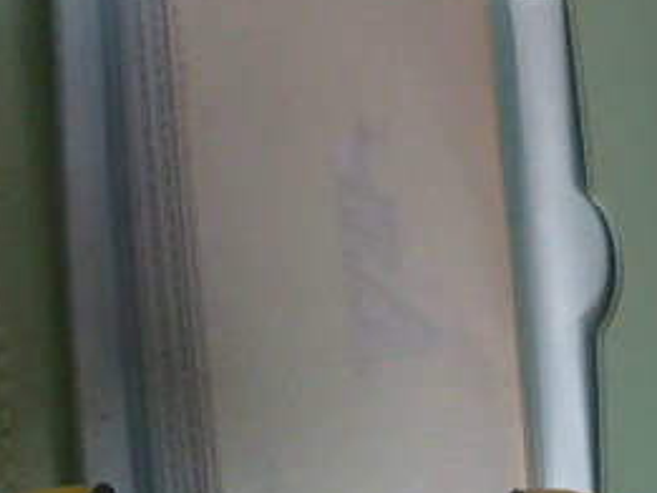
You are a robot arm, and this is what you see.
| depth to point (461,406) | 14 centimetres |
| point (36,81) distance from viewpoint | 11 centimetres |
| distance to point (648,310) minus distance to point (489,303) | 3 centimetres |
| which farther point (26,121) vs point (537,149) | point (537,149) |
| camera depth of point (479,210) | 15 centimetres |
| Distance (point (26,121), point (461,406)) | 7 centimetres |
